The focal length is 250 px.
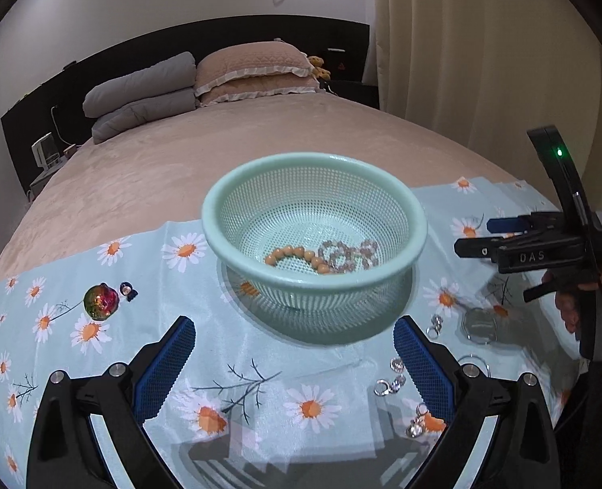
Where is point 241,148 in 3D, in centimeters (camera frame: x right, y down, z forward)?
(-13.4, -22.0, 52.3)

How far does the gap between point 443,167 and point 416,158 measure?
0.220ft

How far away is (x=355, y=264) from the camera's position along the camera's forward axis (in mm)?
263

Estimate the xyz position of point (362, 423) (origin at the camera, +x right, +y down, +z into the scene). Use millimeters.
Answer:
(47, 132, 144)

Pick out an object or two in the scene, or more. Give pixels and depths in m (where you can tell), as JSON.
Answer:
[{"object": "mint green mesh basket", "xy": [213, 211]}, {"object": "small dark charm", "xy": [128, 290], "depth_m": 0.216}, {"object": "curtain", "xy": [474, 59]}, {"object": "beige bed", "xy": [253, 140], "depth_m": 0.561}, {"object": "multicoloured round ornament", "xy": [101, 301], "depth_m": 0.202}, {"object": "clear bead bracelet", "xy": [348, 254]}]

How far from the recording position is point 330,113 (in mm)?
770

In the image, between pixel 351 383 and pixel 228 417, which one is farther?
pixel 351 383

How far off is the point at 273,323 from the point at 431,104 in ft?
4.999

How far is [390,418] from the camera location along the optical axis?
145 mm

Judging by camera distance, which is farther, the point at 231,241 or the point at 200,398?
the point at 231,241

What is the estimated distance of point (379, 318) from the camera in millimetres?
219

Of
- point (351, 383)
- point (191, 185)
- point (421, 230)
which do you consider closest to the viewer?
point (351, 383)

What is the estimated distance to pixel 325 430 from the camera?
0.141 metres

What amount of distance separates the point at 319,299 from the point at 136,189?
1.421 ft

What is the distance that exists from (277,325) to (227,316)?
0.048m

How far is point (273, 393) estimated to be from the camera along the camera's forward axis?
163 mm

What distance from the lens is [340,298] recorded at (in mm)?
189

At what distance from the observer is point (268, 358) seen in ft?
0.612
